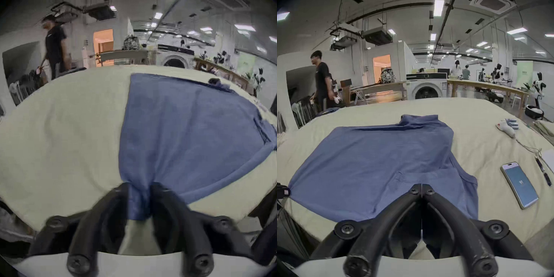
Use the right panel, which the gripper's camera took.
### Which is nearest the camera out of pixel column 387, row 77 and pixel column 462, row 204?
pixel column 462, row 204

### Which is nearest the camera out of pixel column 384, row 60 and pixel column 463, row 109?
pixel column 463, row 109

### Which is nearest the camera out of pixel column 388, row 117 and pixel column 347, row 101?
pixel column 388, row 117

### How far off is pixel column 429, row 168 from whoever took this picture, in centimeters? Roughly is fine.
approximately 29 cm

